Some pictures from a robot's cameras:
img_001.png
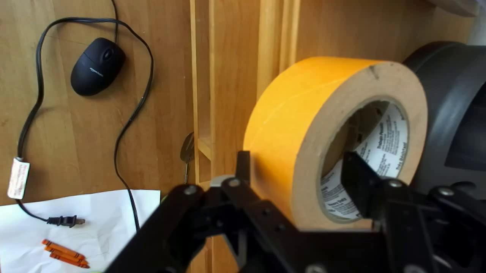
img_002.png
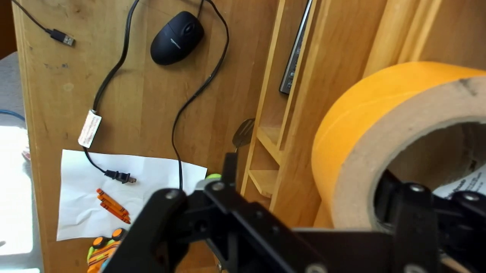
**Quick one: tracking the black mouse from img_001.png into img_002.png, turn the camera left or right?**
right

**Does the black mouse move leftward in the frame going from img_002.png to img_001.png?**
yes

